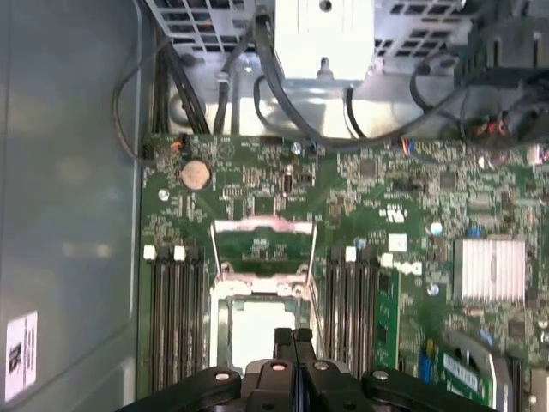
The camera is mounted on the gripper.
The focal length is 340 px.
Q: Depth estimate for the spot at (545, 148), please.
A: 0.24 m B: 0.35 m C: 0.50 m
A: A
Q: Depth estimate for the spot at (173, 318), please.
A: 0.51 m B: 0.24 m C: 0.06 m D: 0.12 m
A: B
Q: Depth estimate for the spot at (168, 372), please.
A: 0.11 m B: 0.05 m C: 0.24 m D: 0.52 m
A: C
Q: Depth estimate for the spot at (375, 168), please.
A: 0.12 m B: 0.24 m
A: B
Q: Depth estimate for the spot at (238, 383), please.
A: 0.21 m B: 0.10 m
A: B
Q: Depth estimate for the spot at (361, 148), please.
A: 0.13 m B: 0.24 m
A: B
